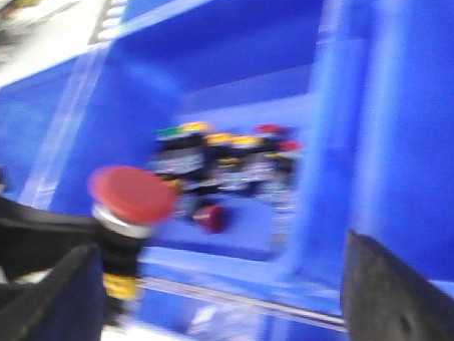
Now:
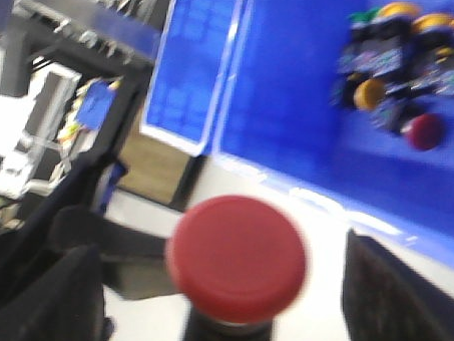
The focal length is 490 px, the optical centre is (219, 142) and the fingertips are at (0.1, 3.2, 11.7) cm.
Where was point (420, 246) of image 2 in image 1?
[213, 270]
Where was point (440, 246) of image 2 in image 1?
[227, 268]
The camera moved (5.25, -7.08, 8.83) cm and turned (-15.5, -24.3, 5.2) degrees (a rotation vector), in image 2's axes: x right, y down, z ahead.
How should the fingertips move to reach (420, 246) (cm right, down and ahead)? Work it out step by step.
Same point in image 1: (213, 270)
Lens distortion: small
With the camera's turn undone = (213, 270) rotated by (15.5, 24.3, -5.2) degrees = (437, 128)
Shift in y = 128 - 246 = -118 px
Pixels from centre = 128 - 142 = -14 px
Depth = (focal length · move down - pixels from centre · move ahead) / shift = (490 · (-7.08) - (-14) · 8.83) / (-118) = (-3469.2 - (-123.62)) / (-118) = -3345.58 / (-118) = 28.4 cm
Right of the camera = (x - centre x) · depth / focal length = (420 - 219) · 28.4 / 490 = 11.6 cm
Down from the camera = (y - centre y) · depth / focal length = (246 - 142) · 28.4 / 490 = 6.0 cm
From the fingertips = (right, down, depth) - fingertips = (11.6, 6.0, 28.4) - (0.1, 3.2, 11.7) = (11.5, 2.8, 16.7) cm
Between the fingers? no
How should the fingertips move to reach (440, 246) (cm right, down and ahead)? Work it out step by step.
Same point in image 1: (227, 268)
Lens distortion: small
With the camera's turn undone = (227, 268) rotated by (15.5, 24.3, -5.2) degrees = (453, 126)
Shift in y = 126 - 246 = -120 px
Pixels from centre = 126 - 142 = -16 px
Depth = (focal length · move down - pixels from centre · move ahead) / shift = (490 · (-7.08) - (-16) · 8.83) / (-120) = (-3469.2 - (-141.28)) / (-120) = -3327.92 / (-120) = 27.7 cm
Right of the camera ≈ 12.4 cm
Down from the camera ≈ 5.8 cm
From the fingertips = (right, down, depth) - fingertips = (12.4, 5.8, 27.7) - (0.1, 3.2, 11.7) = (12.3, 2.6, 16.0) cm
Between the fingers? no
